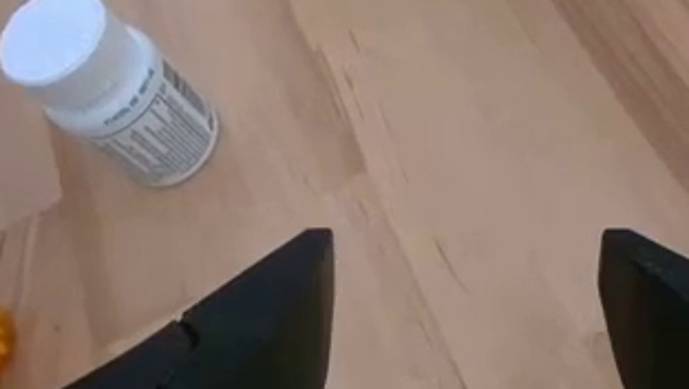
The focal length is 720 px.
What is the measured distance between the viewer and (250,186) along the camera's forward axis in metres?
0.334

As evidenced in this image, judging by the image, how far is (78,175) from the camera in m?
0.363

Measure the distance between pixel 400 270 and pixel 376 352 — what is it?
3.4cm

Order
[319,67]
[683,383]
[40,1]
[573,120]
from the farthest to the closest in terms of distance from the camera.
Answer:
[319,67] → [573,120] → [40,1] → [683,383]

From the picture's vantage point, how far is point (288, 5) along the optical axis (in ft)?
1.200

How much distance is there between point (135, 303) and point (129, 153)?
0.068 m

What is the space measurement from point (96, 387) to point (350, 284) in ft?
0.794

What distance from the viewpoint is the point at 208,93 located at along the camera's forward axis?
359 mm

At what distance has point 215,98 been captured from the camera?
357 millimetres

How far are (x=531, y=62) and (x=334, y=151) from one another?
0.320ft

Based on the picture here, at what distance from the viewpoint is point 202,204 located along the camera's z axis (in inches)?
13.30

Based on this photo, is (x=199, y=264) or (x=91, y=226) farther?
(x=91, y=226)

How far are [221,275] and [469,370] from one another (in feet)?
0.374

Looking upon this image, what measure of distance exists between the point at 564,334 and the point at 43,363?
0.729ft

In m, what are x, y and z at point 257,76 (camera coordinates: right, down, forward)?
(-0.042, -0.058, 0.355)

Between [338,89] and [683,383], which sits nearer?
[683,383]

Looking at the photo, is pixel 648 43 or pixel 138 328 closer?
pixel 648 43

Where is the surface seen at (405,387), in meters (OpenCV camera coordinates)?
(0.024, 0.074, 0.284)

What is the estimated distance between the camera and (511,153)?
30.5 centimetres

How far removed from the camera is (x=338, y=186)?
1.056 feet

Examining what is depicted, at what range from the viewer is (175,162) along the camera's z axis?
0.328 m

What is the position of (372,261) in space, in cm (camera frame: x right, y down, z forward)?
(1.2, 2.8, 30.6)

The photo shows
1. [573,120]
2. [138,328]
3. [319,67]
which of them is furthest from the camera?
[319,67]
